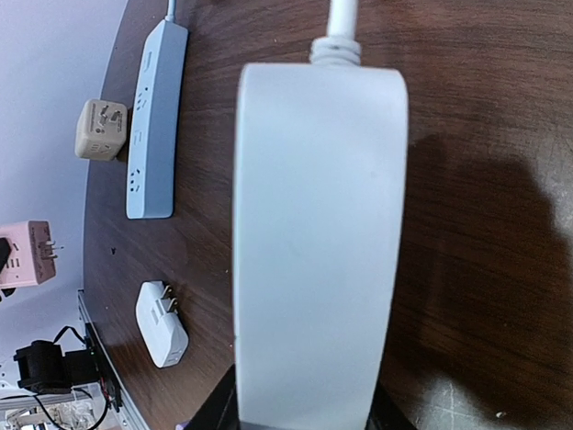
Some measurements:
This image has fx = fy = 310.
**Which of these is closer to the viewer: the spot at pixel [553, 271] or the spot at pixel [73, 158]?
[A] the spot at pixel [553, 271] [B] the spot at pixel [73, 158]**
[A]

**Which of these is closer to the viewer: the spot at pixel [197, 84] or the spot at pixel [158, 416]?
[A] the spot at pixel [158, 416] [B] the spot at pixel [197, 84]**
[B]

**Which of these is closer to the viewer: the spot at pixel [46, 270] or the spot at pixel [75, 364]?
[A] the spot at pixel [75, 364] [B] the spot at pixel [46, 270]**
[B]

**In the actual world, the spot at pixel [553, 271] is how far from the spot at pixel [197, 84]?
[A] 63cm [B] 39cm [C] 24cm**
[C]

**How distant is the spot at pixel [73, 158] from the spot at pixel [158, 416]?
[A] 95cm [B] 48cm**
[B]

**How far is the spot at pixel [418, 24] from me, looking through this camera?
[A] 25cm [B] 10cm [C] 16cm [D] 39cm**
[B]

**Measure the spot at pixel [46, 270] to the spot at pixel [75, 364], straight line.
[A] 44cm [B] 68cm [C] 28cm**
[C]

